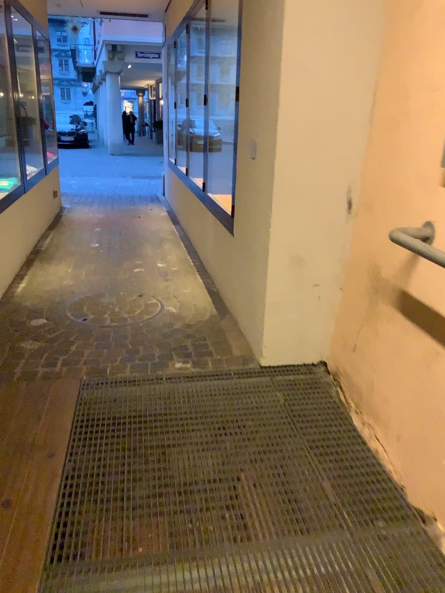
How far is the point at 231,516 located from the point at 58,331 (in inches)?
67.2

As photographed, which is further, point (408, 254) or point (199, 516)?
point (408, 254)

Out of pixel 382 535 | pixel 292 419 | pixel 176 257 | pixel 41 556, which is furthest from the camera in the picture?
pixel 176 257

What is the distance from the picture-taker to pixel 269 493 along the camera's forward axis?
68.0 inches

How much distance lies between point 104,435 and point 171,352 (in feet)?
2.60

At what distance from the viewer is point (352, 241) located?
7.84 ft

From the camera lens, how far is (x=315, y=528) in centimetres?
159

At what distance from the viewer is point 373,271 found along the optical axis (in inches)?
86.7

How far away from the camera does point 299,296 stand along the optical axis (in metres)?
2.51

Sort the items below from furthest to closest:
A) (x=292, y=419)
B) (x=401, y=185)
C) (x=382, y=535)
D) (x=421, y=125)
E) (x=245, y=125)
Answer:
(x=245, y=125)
(x=292, y=419)
(x=401, y=185)
(x=421, y=125)
(x=382, y=535)

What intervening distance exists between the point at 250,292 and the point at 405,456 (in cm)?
116

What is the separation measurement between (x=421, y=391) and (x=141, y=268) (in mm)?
2799

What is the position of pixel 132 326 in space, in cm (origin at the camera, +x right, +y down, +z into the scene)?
(-55, 22, 301)

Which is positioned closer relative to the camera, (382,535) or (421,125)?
(382,535)

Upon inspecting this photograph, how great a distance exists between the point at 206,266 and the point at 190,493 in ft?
8.58

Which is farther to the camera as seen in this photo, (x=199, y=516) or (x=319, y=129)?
(x=319, y=129)

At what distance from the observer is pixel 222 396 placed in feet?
7.68

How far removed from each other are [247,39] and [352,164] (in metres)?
0.92

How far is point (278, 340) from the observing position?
101 inches

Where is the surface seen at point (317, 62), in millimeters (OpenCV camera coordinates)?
(416, -986, 2125)

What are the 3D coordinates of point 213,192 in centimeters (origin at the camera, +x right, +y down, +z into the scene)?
(-7, -87, 439)

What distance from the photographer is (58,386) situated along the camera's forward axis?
92.0 inches

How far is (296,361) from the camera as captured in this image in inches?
104
